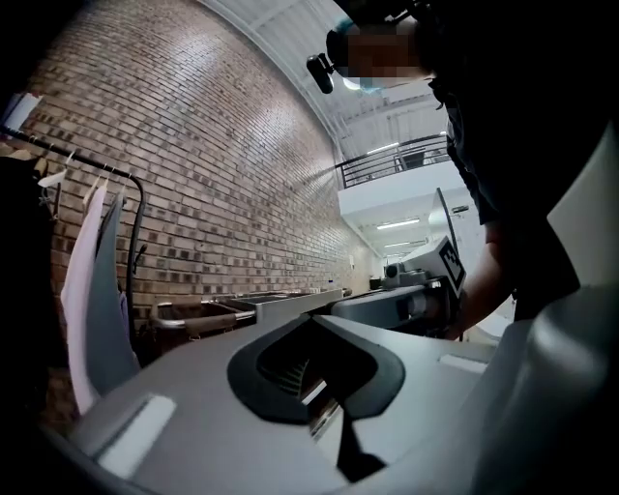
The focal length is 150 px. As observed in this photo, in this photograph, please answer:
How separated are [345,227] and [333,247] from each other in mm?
1079

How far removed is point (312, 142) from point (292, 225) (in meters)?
2.08

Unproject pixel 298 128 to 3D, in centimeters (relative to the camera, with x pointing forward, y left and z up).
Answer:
(209.2, 19.5, 203.0)

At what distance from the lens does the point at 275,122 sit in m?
1.53

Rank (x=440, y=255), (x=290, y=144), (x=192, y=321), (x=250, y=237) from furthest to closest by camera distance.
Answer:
(x=290, y=144)
(x=250, y=237)
(x=192, y=321)
(x=440, y=255)

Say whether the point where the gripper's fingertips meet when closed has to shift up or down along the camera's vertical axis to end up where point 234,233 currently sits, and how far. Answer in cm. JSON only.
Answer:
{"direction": "up", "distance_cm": 14.3}

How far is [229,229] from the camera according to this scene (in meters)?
0.91

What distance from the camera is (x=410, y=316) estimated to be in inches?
4.96

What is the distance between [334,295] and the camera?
959 mm

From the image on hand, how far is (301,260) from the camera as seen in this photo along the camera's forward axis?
1.59 metres

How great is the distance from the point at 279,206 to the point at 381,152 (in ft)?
10.57

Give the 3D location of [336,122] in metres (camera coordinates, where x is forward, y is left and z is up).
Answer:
(3.588, -0.795, 3.758)

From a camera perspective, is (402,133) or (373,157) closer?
(373,157)

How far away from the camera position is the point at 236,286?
0.89m

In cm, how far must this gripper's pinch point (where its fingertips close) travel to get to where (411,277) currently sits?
13.0

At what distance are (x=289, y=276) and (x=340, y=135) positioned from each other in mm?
4851

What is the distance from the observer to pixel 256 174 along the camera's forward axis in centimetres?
118.9

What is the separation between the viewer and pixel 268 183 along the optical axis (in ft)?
4.28

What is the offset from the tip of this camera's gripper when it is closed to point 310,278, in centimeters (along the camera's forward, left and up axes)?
(158.1, -0.6, -33.1)

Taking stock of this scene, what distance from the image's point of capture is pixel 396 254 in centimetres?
542.6

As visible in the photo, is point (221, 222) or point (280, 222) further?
point (280, 222)

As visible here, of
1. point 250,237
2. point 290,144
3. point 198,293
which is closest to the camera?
point 198,293

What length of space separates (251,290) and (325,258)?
4.329 ft

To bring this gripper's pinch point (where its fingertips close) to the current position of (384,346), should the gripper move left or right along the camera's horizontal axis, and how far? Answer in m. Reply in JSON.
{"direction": "right", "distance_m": 0.029}

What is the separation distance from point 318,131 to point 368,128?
2.05 meters

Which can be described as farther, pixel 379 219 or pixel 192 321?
pixel 379 219

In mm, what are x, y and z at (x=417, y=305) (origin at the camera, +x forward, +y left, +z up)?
(127, -113, -62)
